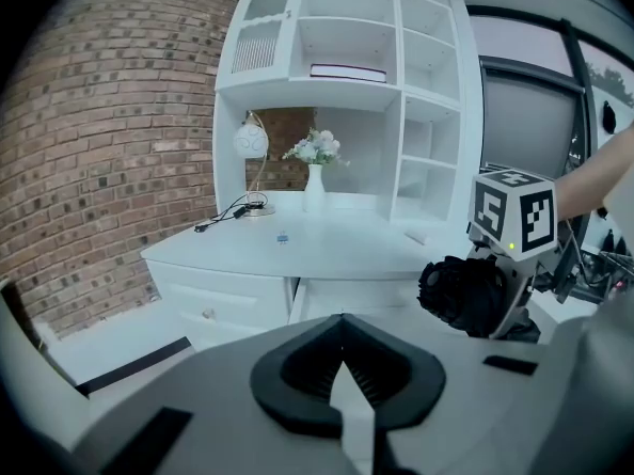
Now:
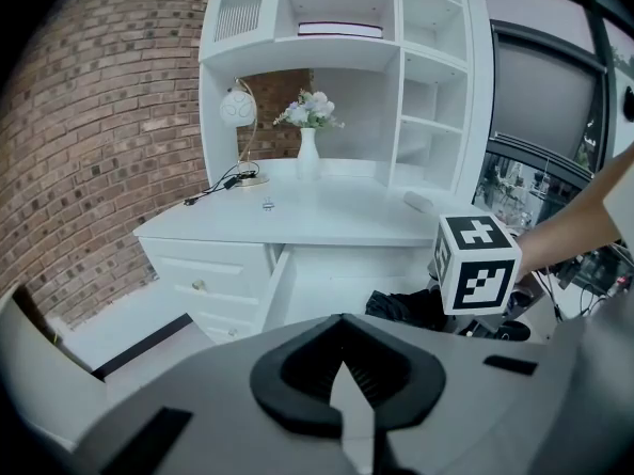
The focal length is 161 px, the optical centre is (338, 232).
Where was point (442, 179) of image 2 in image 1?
[438, 211]
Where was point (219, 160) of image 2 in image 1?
[228, 189]
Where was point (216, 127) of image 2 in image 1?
[227, 156]
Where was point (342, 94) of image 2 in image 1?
[343, 131]
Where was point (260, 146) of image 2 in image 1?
[266, 177]
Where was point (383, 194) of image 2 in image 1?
[386, 228]
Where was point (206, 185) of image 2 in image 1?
[213, 211]
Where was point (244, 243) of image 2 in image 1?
[263, 276]
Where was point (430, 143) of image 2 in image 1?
[426, 177]
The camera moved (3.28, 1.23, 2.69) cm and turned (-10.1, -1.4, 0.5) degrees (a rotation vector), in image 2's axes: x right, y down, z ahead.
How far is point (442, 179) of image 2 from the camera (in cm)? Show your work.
In image 1: (438, 211)
Lens distortion: too large to triangulate
Depth ≈ 61.2 cm
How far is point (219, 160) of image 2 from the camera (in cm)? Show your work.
In image 1: (228, 189)
Lens distortion: too large to triangulate
Depth ≈ 55.5 cm
